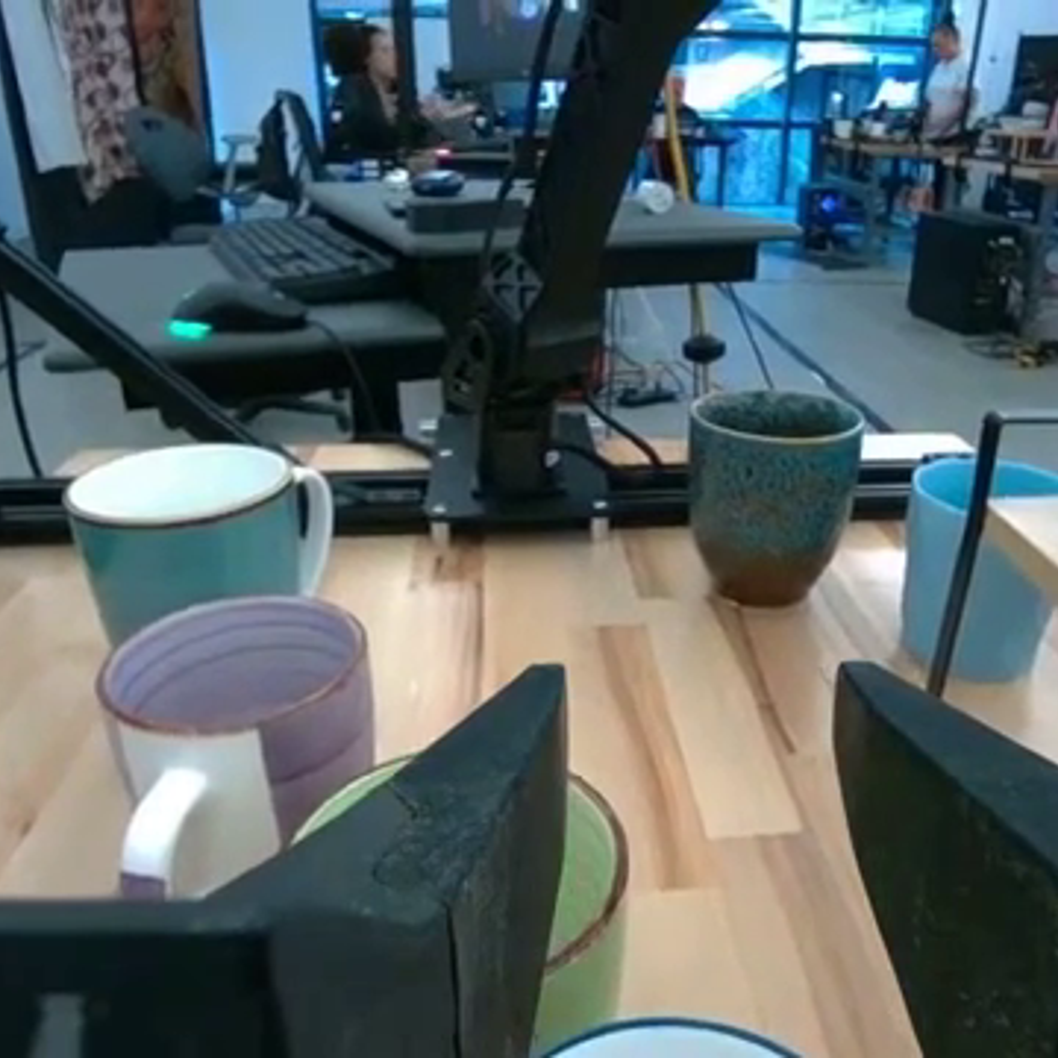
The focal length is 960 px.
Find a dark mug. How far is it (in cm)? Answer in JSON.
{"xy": [750, 495], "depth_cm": 53.0}
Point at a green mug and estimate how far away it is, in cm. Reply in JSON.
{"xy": [586, 924], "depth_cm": 22.7}
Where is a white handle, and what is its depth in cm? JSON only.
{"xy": [163, 818], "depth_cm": 28.1}
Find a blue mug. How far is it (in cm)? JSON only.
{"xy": [195, 533], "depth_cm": 38.8}
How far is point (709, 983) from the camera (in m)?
0.330
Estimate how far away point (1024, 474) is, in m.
0.516
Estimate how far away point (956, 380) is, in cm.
353.7
